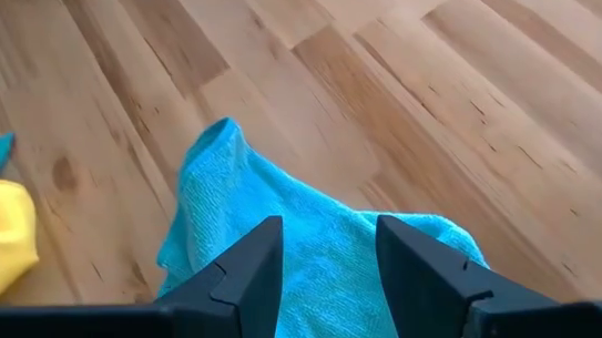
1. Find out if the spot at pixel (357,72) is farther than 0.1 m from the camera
yes
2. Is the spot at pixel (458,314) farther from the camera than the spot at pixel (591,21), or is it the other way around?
the spot at pixel (591,21)
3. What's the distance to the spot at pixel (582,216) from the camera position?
0.208 m
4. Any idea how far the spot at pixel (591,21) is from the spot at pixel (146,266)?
0.347 m
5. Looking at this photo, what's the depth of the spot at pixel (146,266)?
0.241 m
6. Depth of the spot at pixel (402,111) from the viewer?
0.247 m
